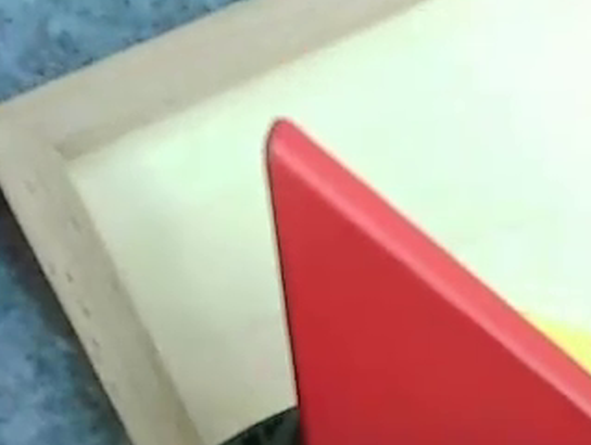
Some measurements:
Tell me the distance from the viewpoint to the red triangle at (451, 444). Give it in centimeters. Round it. Looks like 10 cm.
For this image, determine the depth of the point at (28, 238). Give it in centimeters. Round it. Depth: 13 cm.
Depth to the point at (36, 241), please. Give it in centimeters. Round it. Its depth is about 13 cm.
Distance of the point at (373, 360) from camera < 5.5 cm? no
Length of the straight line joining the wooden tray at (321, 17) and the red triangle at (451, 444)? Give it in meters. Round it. The distance is about 0.07 m.
